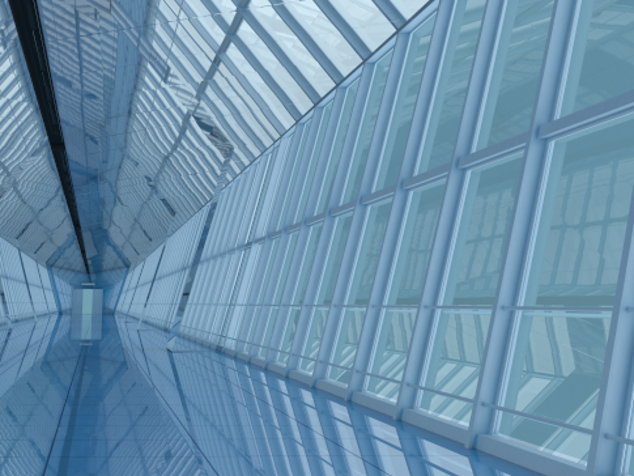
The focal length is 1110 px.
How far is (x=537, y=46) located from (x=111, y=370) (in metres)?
20.3

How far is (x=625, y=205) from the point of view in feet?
109

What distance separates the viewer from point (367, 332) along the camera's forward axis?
12.6 metres

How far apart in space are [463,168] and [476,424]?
2881mm

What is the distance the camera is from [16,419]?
394 inches

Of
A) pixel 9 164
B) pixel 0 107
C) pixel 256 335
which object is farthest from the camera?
pixel 9 164

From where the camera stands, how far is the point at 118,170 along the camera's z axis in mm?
25023

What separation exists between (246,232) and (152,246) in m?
38.3

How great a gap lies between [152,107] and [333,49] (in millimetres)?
3444

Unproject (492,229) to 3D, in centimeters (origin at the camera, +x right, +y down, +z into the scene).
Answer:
(418, -31, 2813)

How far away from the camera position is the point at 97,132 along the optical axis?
1866 cm

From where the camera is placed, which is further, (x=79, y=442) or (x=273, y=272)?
(x=273, y=272)

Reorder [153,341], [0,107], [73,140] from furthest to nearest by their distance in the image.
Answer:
[153,341] → [73,140] → [0,107]

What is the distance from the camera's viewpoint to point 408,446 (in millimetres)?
8608

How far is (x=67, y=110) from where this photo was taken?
15.9 m

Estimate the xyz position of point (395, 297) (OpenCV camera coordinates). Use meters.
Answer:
(1.65, 1.16, 25.37)

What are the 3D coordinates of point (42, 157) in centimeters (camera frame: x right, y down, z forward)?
(-528, -147, 2140)

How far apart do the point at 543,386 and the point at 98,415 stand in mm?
19914

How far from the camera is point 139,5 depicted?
10.7 m

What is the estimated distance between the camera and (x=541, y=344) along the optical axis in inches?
1137

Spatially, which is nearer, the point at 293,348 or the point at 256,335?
the point at 293,348

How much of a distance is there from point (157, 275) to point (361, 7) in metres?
31.5
